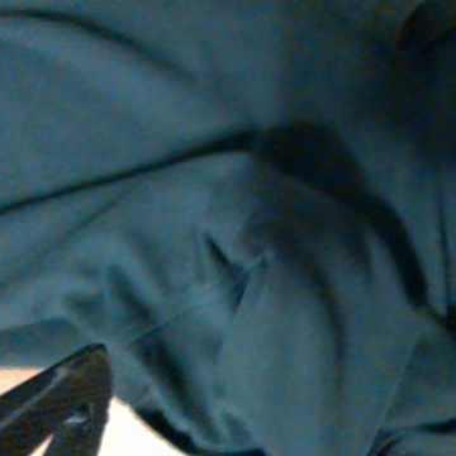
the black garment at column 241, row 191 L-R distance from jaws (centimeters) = left by 2.5
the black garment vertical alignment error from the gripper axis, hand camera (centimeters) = up by 0.2
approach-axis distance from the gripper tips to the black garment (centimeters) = 12.1
